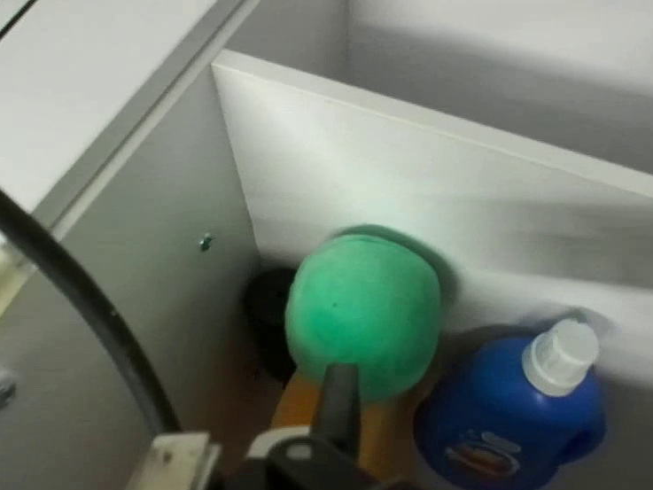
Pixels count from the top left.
range to the blue bottle near (499, 399): 27 cm.
deeper object, the white cap near (562, 355) vs the white board near (566, 167): The white cap.
measured depth of the orange form near (297, 404): 28 cm.
distance camera to the green sponge near (364, 309): 24 cm.
